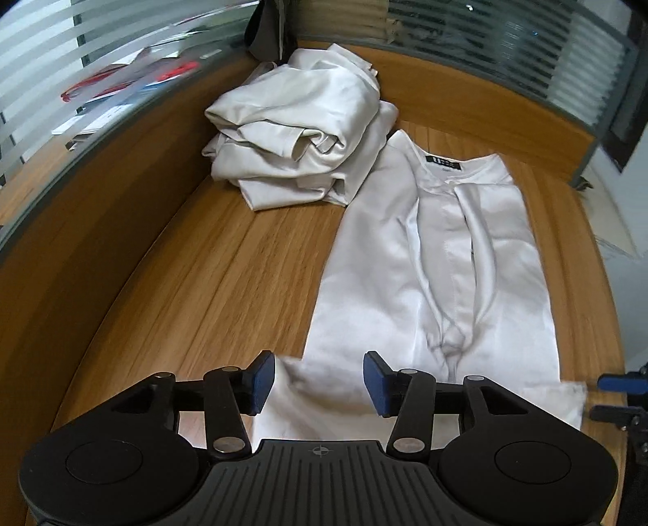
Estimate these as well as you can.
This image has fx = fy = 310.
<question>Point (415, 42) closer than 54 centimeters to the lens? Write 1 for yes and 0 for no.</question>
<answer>1</answer>
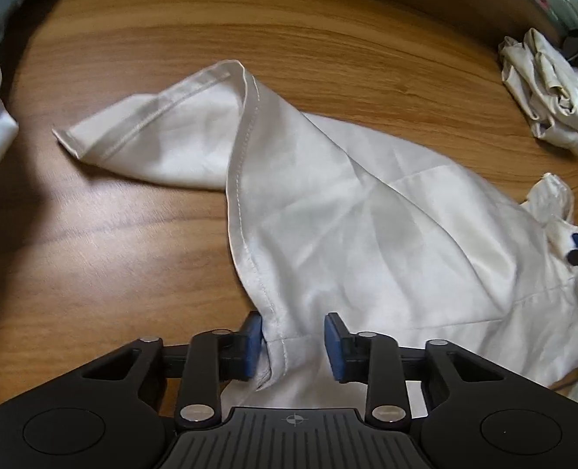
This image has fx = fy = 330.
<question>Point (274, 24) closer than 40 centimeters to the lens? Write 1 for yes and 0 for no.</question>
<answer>1</answer>
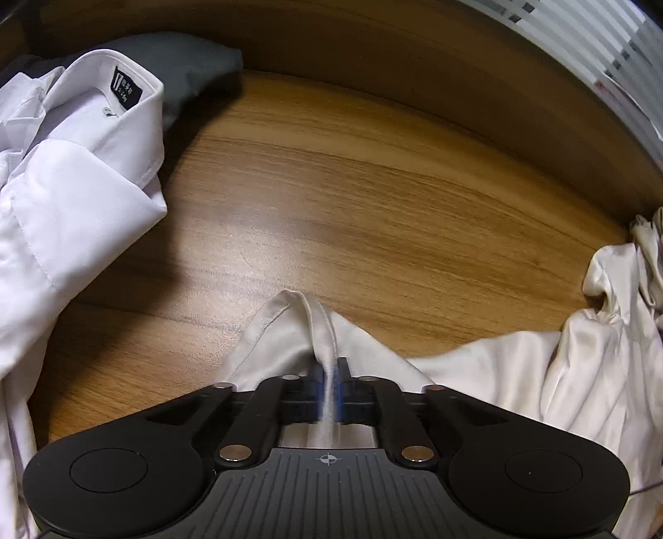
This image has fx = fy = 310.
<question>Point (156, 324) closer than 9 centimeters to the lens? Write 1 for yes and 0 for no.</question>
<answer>0</answer>
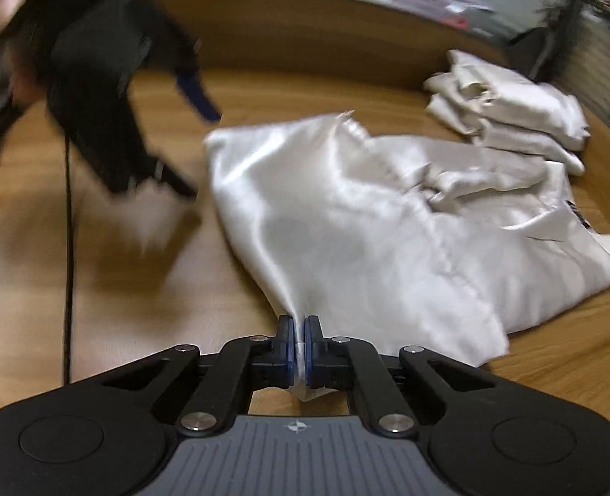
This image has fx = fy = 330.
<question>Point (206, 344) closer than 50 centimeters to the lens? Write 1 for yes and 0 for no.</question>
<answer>1</answer>
